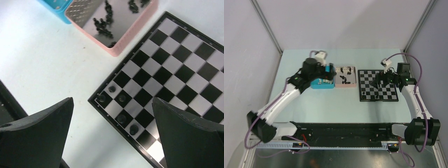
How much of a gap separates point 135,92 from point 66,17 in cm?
27.1

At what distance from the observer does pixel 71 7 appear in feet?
1.158

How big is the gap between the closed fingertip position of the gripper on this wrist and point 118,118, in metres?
0.164

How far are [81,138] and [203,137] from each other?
31.7 cm

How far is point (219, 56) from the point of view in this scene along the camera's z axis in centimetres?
27.8

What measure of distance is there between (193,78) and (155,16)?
6.92 inches

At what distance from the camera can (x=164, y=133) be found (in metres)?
0.115

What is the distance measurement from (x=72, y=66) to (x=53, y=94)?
9.1cm

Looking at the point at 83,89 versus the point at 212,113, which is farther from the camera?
the point at 83,89

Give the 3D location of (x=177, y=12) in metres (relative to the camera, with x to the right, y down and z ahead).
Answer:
(0.153, -0.174, 0.325)

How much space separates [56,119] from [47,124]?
1.4cm

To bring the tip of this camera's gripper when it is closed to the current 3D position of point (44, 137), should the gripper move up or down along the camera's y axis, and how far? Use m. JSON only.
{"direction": "down", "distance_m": 0.018}

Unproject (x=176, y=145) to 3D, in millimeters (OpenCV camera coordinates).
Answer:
(43, 42, 93)

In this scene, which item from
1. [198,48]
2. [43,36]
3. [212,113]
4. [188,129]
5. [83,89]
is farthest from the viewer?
[43,36]

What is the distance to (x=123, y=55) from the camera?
0.342 m

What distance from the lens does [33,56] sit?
1.339 ft

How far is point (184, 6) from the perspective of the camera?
0.323 meters

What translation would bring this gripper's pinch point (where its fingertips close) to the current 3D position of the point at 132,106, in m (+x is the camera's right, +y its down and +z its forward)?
(0.042, 0.032, 0.155)

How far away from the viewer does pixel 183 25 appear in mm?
303

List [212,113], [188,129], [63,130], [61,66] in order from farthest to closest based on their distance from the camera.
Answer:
[61,66], [212,113], [63,130], [188,129]

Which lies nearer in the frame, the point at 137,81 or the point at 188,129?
the point at 188,129

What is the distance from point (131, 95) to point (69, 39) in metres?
0.236

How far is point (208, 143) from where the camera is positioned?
0.204 ft

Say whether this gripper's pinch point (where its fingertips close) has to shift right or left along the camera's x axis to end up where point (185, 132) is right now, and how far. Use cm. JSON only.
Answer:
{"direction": "right", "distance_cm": 4.5}

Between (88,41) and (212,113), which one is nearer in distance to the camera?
(212,113)

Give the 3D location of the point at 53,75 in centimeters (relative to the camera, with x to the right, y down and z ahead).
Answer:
(-16.9, -2.5, 38.2)

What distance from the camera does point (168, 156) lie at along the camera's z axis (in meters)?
0.108
